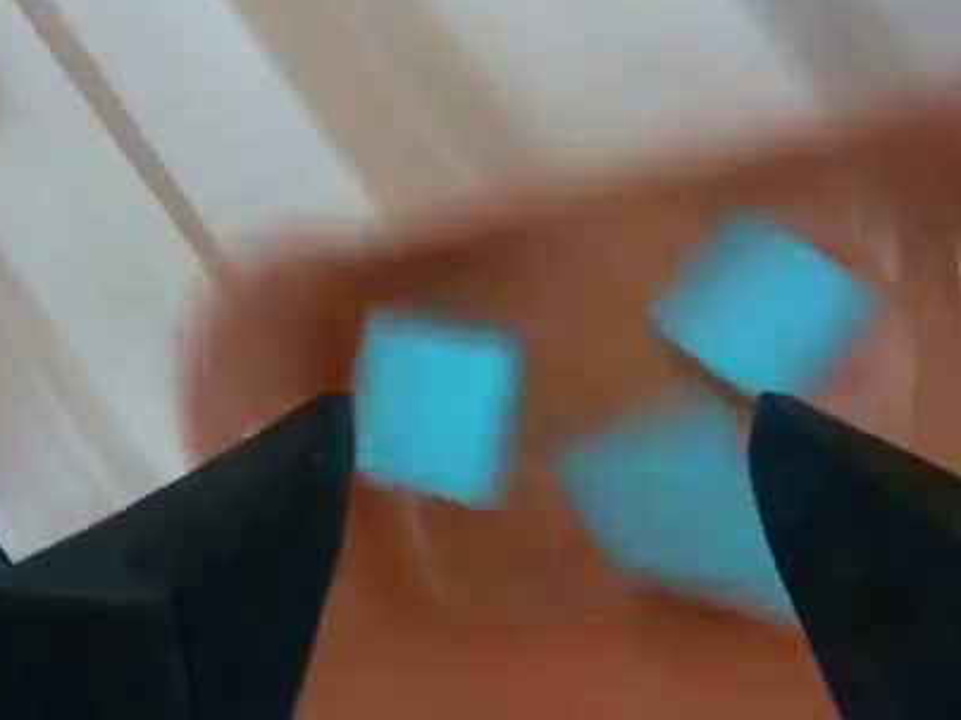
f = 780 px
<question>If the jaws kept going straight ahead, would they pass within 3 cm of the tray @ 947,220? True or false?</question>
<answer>false</answer>
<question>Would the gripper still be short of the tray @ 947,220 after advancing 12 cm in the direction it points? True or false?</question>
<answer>false</answer>
